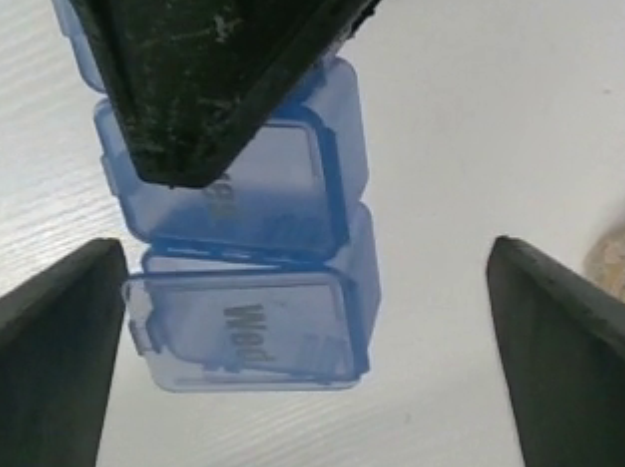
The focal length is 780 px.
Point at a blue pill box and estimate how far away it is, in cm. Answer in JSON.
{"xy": [284, 200], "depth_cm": 12.1}
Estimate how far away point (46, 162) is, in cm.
34.1
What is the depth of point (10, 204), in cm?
34.3
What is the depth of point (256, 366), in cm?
13.6
